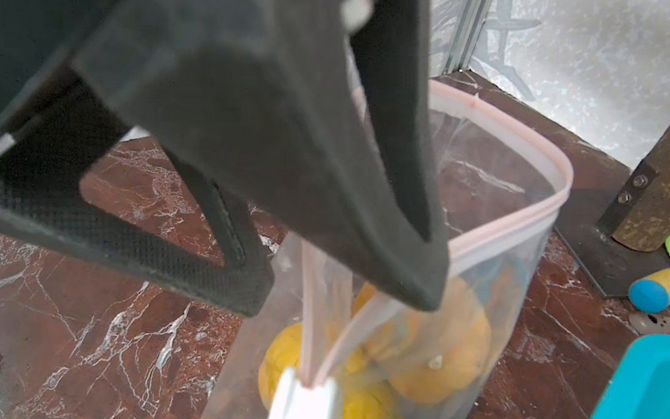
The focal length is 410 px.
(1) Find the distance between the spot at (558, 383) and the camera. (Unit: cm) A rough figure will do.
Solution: It's about 33 cm away.
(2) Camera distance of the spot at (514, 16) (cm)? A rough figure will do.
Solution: Somewhere near 69 cm.
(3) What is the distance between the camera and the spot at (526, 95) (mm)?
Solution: 700 mm or so.
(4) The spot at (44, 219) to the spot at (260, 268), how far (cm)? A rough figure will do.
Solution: Just about 6 cm.
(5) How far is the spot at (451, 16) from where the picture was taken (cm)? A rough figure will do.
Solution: Maybe 72 cm.
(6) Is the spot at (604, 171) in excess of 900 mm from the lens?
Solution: no
